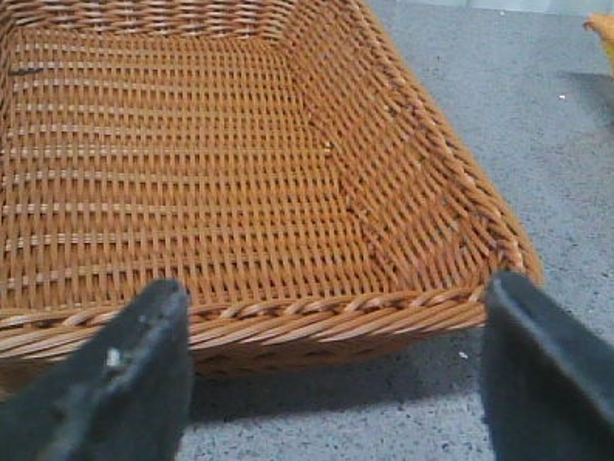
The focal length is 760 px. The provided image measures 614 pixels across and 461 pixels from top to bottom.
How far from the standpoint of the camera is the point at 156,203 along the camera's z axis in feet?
1.21

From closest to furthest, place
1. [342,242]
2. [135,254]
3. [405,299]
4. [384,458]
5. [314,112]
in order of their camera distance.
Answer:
[405,299], [384,458], [135,254], [342,242], [314,112]

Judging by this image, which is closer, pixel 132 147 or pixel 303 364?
pixel 303 364

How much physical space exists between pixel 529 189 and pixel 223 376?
244mm

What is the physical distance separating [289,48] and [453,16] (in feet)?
0.74

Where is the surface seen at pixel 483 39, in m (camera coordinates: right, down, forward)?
(0.152, -0.164, 0.638)

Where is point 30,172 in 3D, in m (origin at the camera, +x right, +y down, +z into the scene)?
(-0.130, -0.028, 0.366)

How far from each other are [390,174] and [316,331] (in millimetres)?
145

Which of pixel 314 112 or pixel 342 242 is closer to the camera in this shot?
pixel 342 242

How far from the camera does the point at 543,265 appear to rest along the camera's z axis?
0.41 meters

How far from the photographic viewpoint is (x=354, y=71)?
17.04 inches

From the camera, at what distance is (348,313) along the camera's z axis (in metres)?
0.26

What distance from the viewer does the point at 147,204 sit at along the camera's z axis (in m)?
0.37

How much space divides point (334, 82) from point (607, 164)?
19.8 cm

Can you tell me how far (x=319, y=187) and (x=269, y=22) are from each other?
0.17 m

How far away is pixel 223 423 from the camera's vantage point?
0.973ft

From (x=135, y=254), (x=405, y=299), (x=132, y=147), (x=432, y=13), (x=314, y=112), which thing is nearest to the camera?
(x=405, y=299)

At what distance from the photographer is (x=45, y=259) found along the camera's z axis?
1.065ft

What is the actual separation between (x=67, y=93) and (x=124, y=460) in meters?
0.37

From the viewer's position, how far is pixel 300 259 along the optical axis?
1.168ft

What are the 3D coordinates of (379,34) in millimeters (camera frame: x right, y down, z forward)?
(42, -114, 434)

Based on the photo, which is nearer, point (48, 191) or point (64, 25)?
point (48, 191)

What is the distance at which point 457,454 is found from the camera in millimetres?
307
